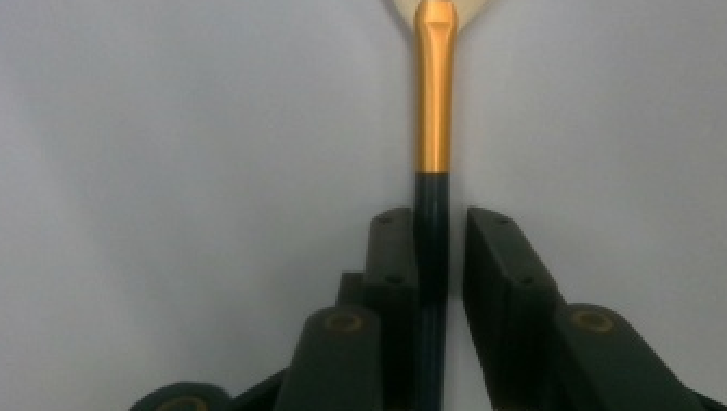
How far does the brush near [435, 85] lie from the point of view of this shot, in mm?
approximately 94 millimetres
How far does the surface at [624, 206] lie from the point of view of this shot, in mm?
approximately 108 millimetres
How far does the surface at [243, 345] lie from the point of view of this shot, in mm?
approximately 118 millimetres
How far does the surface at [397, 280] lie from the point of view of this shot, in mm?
approximately 70 millimetres
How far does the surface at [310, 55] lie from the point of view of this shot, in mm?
approximately 108 millimetres
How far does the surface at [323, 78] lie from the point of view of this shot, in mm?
approximately 108 millimetres
